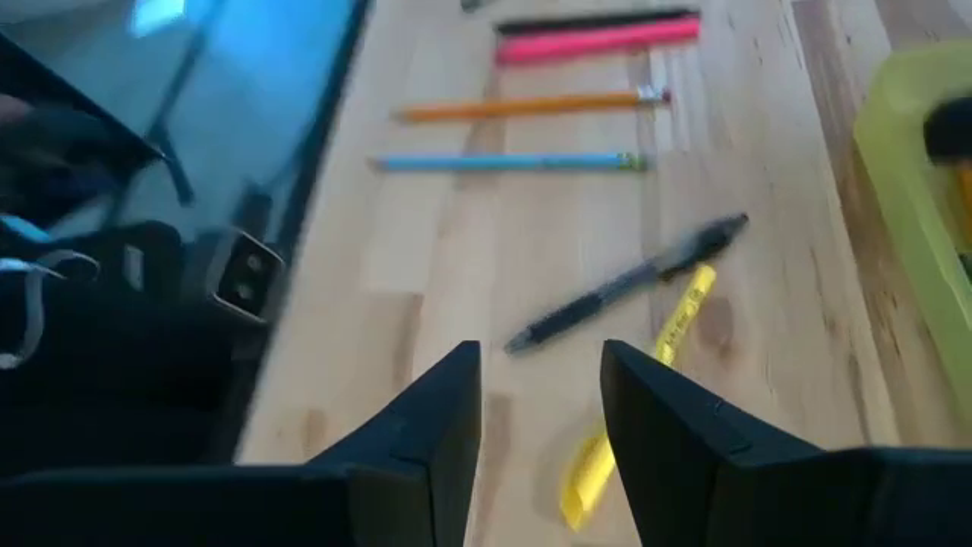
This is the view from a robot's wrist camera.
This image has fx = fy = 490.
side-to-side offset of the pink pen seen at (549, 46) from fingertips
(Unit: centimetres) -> 2.6 cm right.
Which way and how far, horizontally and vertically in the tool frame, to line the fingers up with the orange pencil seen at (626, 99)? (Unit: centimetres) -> 7.1 cm right, then 5.0 cm up.
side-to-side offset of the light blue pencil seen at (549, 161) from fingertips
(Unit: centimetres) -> 2.2 cm right.
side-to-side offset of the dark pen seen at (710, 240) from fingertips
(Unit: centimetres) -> 9.9 cm right.
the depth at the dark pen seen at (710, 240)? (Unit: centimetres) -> 25.3 cm.
